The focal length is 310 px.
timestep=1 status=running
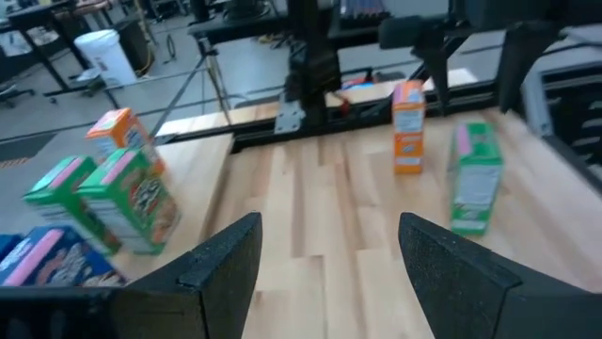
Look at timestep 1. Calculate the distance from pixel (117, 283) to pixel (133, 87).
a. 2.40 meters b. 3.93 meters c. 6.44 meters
b
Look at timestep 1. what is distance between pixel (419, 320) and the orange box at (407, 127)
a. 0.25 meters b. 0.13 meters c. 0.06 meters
a
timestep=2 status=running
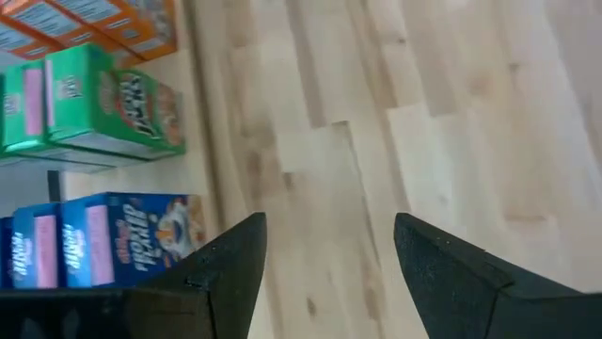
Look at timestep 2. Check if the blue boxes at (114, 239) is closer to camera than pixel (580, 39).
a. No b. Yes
b
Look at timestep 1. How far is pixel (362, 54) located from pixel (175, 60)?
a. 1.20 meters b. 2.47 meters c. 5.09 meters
b
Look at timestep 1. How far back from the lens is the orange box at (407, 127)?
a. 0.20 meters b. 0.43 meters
b
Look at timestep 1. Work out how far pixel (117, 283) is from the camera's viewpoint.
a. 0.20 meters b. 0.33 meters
b
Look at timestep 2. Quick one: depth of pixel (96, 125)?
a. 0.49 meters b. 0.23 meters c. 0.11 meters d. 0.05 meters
b
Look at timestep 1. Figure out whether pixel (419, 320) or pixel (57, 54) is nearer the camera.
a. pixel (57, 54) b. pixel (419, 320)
b
